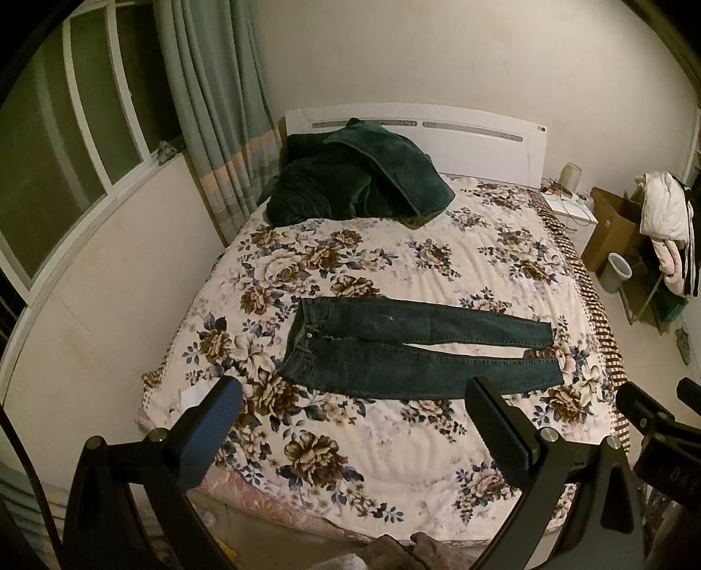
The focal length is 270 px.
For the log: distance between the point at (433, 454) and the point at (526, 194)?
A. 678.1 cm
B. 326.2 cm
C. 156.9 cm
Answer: C
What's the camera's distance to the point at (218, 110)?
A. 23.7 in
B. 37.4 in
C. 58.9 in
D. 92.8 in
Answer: B
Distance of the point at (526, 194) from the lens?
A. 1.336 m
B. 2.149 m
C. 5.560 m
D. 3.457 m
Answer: A
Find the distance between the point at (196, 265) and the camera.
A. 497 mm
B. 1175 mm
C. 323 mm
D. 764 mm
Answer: B
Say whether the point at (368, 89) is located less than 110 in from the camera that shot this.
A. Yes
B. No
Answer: A
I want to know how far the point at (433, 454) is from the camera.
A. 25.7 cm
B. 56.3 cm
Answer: B
